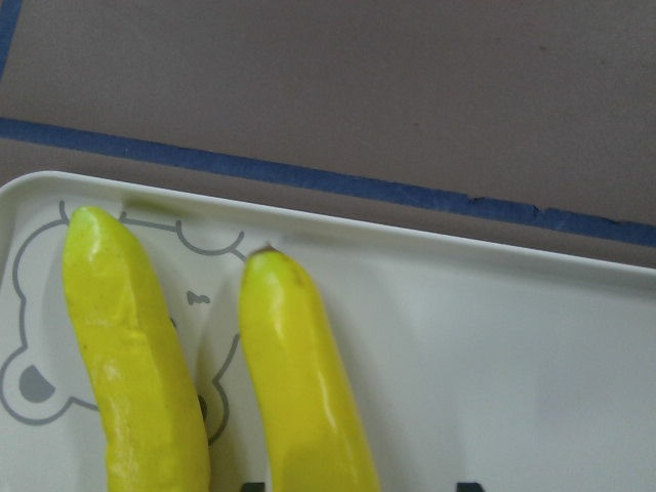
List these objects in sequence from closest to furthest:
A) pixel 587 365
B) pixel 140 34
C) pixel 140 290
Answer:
pixel 140 290, pixel 587 365, pixel 140 34

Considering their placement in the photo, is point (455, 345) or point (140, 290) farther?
point (455, 345)

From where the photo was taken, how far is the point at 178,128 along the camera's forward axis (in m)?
0.223

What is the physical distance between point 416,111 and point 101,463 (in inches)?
8.24

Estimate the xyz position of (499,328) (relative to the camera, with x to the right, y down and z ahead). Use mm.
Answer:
(74, 35, 207)

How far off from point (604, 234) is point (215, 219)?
174 millimetres

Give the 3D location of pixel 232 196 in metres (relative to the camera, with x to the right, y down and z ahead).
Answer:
(-0.044, -0.024, 0.218)

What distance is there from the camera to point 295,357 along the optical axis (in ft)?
0.572

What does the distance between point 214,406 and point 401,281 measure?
98 mm

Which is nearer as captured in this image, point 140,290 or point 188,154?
point 140,290

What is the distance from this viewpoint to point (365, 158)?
219mm

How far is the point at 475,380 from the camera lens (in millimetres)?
205

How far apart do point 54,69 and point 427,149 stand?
18.2 centimetres

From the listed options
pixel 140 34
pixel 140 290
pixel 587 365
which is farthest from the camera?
pixel 140 34

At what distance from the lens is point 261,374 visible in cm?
17.2

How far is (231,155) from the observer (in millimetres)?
221

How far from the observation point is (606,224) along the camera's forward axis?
0.213 metres

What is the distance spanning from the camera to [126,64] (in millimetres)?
227

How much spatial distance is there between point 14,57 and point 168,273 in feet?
0.431

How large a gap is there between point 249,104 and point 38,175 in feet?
0.324

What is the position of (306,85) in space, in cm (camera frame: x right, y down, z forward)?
(-1.0, -7.7, 22.4)

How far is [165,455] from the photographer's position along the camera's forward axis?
174mm
